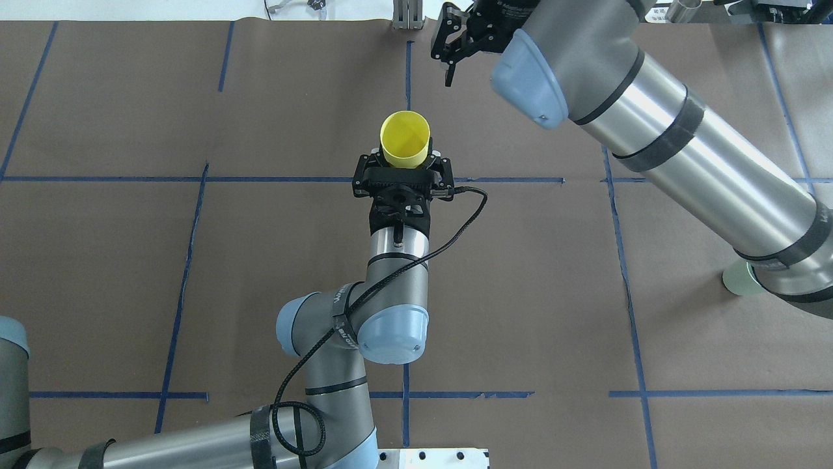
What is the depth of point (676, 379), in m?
0.767
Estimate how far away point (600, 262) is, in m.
0.842
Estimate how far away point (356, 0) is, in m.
1.203
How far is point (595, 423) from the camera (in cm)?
74.2
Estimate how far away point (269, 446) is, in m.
0.500
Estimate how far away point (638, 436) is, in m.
0.736
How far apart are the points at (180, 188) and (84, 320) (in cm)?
28.3
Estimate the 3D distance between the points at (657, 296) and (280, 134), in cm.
78.8
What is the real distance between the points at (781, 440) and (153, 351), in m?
1.051
